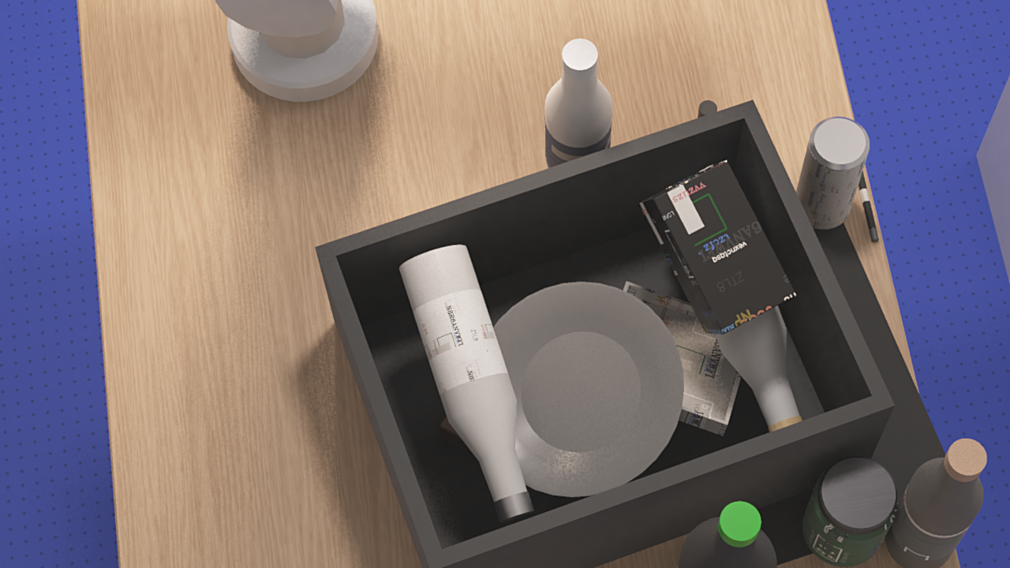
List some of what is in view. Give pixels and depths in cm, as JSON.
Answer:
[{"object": "bottle", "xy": [938, 507], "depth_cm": 167.7}, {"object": "plate", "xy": [589, 386], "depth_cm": 178.1}]

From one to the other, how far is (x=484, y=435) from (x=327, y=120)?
1.394ft

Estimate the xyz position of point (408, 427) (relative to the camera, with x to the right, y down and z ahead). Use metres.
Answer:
(-0.087, 0.129, 1.878)

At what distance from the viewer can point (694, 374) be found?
183.1cm

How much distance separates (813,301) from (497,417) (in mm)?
292

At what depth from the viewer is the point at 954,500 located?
166.5cm

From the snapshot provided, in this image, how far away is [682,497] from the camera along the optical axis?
1.722m

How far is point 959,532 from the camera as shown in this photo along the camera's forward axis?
171.2 centimetres

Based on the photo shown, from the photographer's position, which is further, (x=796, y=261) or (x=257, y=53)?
(x=257, y=53)

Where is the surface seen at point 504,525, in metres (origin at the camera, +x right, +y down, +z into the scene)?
(0.000, 0.212, 1.841)

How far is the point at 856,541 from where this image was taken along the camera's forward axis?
68.61 inches

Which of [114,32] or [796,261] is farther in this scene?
[114,32]

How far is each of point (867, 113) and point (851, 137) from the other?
110.9 cm

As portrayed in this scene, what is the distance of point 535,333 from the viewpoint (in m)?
1.798

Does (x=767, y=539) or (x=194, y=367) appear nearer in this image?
(x=767, y=539)

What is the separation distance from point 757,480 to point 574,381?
6.93 inches

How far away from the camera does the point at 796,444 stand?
1.701m

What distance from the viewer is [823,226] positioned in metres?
1.937
